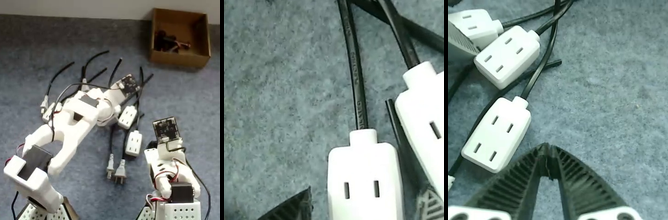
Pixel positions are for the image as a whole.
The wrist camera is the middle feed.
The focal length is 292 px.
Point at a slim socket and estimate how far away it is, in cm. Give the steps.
Position in the image: (362, 191)
Endpoints: (329, 202), (402, 198)
Size in pixels = √((402 - 329)² + (202 - 198)²) = 73 px
Physical size ≈ 2.9 cm
Depth = focal length · physical size / size in pixels = 292 · 2.9 / 73 = 11.6 cm
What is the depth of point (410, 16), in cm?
12.9
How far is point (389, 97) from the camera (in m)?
0.131
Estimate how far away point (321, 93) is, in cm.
14.1
